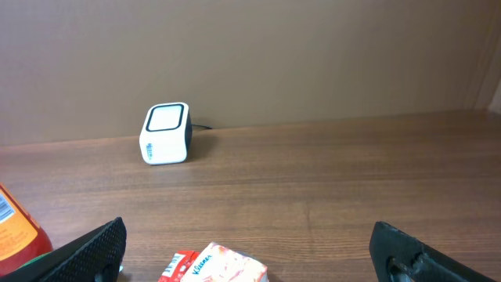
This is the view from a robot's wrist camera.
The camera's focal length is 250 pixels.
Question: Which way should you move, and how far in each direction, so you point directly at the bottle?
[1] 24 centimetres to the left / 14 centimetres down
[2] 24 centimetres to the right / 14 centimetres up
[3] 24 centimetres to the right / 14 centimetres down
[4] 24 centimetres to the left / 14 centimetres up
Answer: [1] 24 centimetres to the left / 14 centimetres down

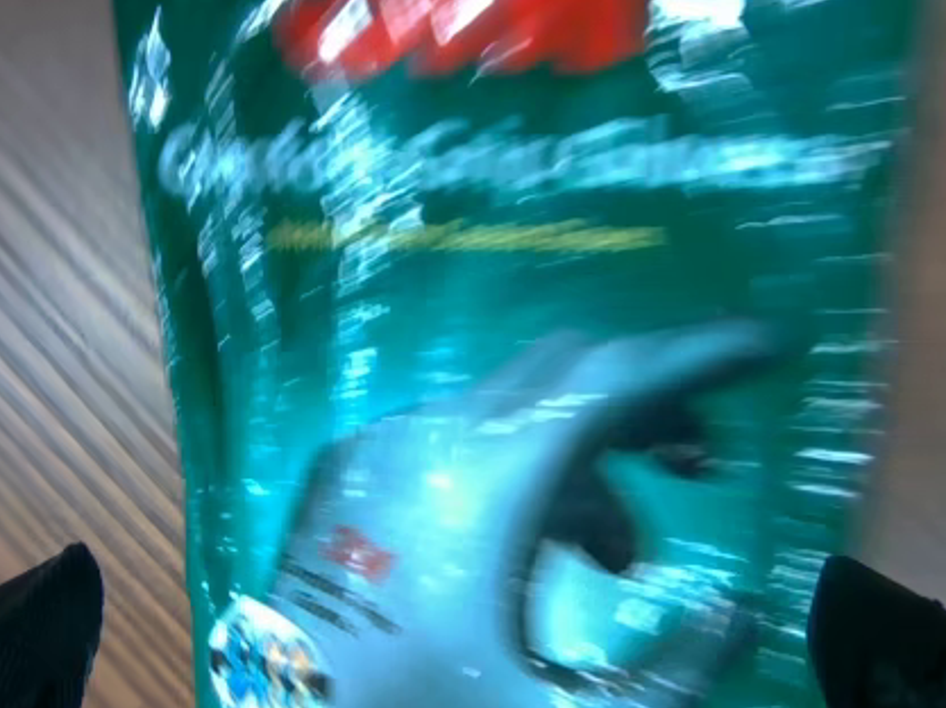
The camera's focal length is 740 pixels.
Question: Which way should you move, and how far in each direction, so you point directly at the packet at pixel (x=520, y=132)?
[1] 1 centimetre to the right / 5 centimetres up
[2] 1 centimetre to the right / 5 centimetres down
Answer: [1] 1 centimetre to the right / 5 centimetres up

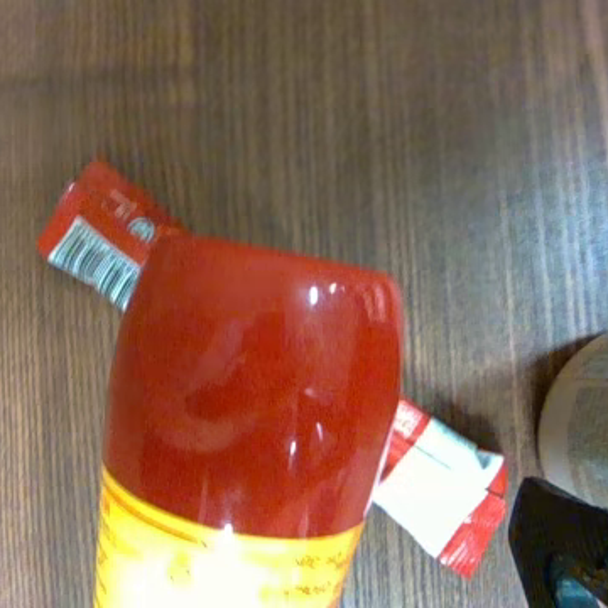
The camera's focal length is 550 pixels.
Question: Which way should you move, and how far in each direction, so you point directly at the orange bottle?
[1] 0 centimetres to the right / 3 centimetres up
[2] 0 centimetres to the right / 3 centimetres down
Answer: [1] 0 centimetres to the right / 3 centimetres up

